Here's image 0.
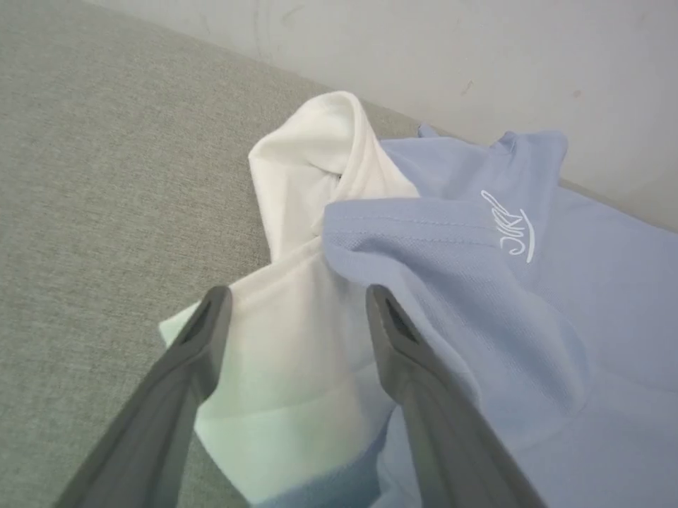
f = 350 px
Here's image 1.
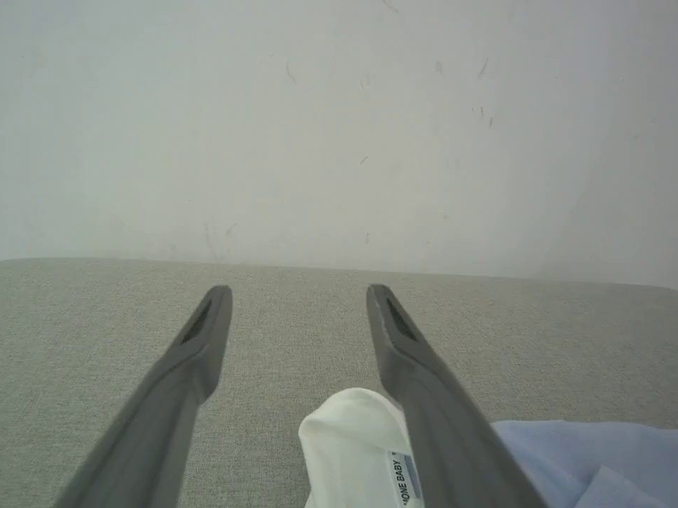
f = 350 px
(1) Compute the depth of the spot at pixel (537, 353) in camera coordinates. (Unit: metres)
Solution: roughly 0.34 metres
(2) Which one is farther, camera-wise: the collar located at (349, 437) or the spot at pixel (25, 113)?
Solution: the spot at pixel (25, 113)
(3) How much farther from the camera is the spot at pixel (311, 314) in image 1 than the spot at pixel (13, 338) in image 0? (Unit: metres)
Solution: 0.24 metres
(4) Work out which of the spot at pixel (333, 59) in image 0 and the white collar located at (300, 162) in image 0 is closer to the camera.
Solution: the white collar located at (300, 162) in image 0
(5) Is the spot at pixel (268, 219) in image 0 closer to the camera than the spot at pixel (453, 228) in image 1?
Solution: yep
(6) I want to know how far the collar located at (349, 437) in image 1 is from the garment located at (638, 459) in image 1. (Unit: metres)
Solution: roughly 0.19 metres
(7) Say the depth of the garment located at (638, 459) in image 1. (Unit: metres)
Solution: roughly 0.23 metres
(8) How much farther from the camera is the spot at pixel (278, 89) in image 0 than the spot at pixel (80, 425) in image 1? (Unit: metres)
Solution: 0.08 metres
